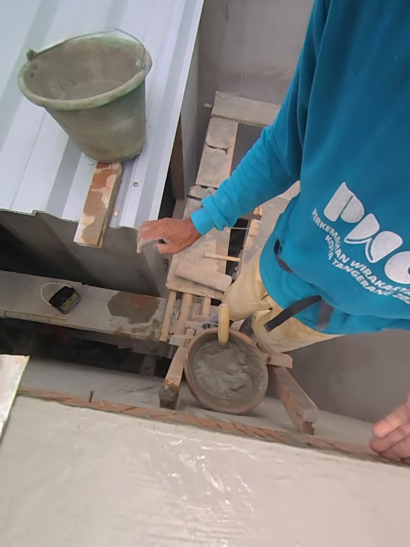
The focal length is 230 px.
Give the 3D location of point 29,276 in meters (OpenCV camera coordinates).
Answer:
(-1.356, 0.027, 1.768)

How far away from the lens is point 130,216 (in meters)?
0.60

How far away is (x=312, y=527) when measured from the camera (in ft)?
0.81

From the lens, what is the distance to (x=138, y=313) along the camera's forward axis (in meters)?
1.82

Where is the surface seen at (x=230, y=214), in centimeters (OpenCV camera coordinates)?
(5.3, -12.3, 48.1)

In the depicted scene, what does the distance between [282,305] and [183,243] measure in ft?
0.90

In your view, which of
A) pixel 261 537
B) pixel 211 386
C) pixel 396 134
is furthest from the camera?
pixel 211 386

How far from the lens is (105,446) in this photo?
0.868 ft

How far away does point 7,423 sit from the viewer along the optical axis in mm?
265

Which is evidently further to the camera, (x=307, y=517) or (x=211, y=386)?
(x=211, y=386)

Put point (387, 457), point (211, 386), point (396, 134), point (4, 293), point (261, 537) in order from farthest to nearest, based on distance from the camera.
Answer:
point (4, 293) > point (211, 386) > point (387, 457) > point (261, 537) > point (396, 134)

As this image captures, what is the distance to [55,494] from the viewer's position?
0.807ft

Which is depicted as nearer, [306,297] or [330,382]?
[306,297]

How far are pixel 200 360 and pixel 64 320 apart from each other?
139.0 cm

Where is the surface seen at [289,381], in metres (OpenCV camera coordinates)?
(0.257, 0.328, 0.699)

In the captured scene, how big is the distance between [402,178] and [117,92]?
0.47 meters

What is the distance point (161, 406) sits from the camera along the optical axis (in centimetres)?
54.3

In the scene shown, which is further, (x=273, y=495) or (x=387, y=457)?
(x=387, y=457)

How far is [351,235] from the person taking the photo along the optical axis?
23.7cm

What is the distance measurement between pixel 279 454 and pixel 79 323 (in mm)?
1756

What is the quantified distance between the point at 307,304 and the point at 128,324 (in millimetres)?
1571

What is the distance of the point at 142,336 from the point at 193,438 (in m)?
1.62

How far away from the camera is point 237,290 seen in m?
0.73
